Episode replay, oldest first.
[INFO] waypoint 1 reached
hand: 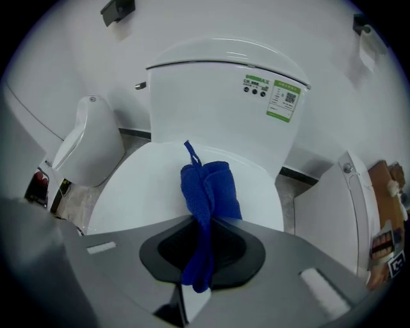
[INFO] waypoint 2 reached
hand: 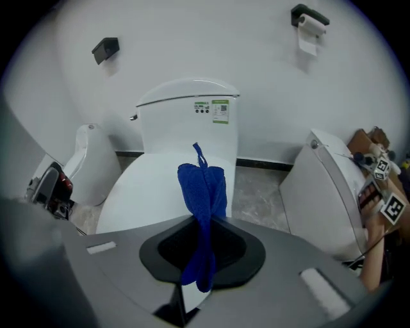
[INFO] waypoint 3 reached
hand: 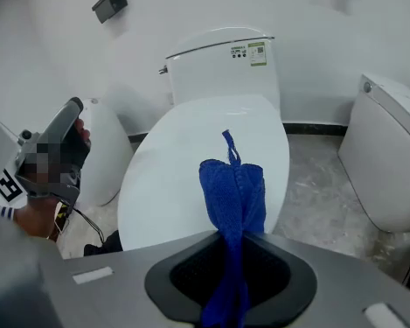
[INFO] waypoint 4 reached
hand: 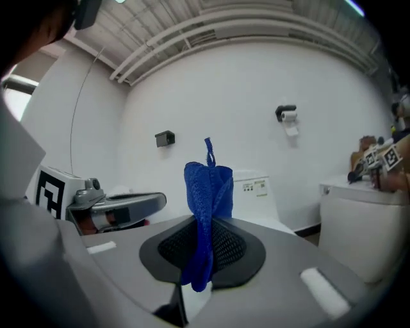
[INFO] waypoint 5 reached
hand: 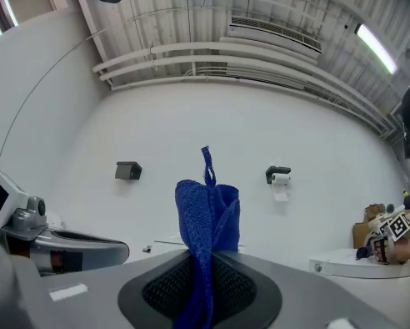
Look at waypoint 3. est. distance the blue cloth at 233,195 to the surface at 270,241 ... 5 cm
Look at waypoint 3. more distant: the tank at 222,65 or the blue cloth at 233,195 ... the tank
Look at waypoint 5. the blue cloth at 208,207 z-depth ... 10 cm
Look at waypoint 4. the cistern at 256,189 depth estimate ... 42 cm
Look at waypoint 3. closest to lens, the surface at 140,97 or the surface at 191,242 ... the surface at 191,242
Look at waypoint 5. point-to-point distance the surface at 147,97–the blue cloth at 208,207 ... 184 cm
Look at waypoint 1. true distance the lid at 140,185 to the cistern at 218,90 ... 24 cm
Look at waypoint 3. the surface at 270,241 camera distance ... 7 cm
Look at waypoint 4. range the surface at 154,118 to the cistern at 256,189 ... 129 cm
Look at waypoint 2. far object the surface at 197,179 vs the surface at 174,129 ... the surface at 174,129
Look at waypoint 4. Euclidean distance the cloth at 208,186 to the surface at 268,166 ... 77 cm
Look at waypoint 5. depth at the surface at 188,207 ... 10 cm
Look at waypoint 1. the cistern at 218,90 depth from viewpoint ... 16 cm
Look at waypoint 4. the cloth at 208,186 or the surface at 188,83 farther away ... the surface at 188,83
